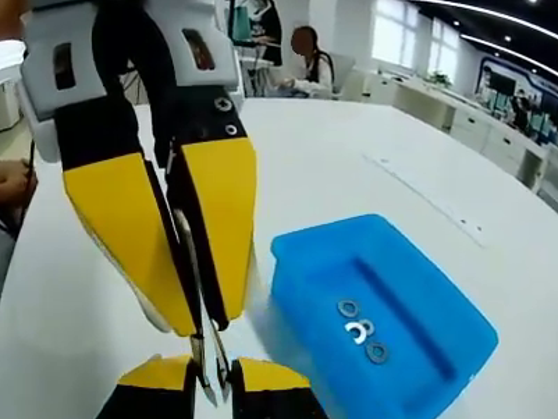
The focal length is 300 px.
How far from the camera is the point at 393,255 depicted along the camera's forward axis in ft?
0.837

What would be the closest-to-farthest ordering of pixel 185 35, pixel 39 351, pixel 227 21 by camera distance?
pixel 185 35 < pixel 39 351 < pixel 227 21

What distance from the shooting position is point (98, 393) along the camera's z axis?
0.135 meters

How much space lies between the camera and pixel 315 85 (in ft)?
6.976

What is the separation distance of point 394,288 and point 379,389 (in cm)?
13.4

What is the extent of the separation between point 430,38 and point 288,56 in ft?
14.885

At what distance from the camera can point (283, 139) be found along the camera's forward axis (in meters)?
0.563

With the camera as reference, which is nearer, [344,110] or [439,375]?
[439,375]

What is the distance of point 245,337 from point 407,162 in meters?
0.519

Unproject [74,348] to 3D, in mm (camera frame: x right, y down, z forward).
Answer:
(-142, 100, 155)

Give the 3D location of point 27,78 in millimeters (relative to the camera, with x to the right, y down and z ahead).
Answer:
(-73, -43, 58)

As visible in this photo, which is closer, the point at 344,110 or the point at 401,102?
the point at 344,110

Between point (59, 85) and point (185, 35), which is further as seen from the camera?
point (185, 35)

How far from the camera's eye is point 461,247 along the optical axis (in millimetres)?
349

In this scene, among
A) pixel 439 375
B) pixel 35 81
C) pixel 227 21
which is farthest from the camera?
pixel 227 21

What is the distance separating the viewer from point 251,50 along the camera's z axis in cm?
203.1

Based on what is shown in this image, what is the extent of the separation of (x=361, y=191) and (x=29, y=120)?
0.417 m

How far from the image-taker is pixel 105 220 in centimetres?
5.7

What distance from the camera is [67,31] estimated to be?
0.228ft

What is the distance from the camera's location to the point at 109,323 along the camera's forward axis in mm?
183

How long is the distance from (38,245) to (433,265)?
14.89 inches

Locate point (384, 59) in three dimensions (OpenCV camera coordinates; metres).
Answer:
(2.056, -2.708, 4.663)

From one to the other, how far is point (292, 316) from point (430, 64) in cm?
665.1
